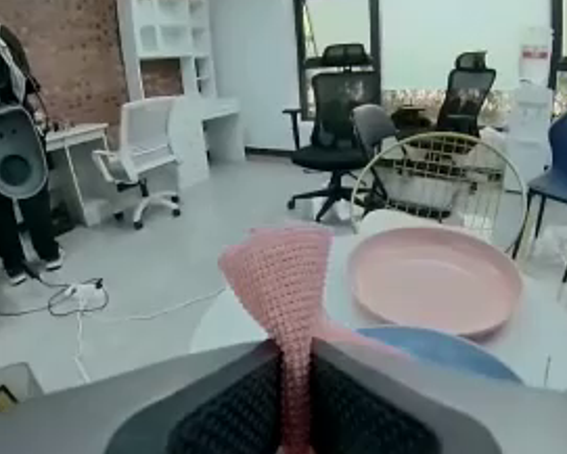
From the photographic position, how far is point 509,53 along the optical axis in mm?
2191

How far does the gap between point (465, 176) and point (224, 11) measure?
3.100 m

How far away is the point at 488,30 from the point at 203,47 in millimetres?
2871

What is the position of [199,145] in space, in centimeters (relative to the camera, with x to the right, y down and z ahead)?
(-80.1, -76.6, 289.0)

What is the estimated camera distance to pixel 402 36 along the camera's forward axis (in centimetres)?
259.6

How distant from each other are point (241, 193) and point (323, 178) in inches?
29.66

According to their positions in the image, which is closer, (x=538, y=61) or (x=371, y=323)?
(x=371, y=323)

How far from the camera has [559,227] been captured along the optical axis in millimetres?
1722

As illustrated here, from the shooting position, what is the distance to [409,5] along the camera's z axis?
95.55 inches

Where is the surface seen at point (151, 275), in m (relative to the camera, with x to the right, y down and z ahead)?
(-0.721, 0.275, 1.685)

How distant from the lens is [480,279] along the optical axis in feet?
1.443

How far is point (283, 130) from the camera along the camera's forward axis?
3437 millimetres

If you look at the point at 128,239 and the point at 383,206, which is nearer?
the point at 383,206

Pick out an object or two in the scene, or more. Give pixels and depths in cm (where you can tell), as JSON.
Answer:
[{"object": "person", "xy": [5, 224], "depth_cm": 145.4}, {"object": "cloth", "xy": [291, 283]}]

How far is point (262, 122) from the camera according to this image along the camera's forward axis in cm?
348.5

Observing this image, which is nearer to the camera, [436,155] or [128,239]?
[128,239]

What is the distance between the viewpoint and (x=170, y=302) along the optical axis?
4.879 ft

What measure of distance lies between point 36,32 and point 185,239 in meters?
2.120
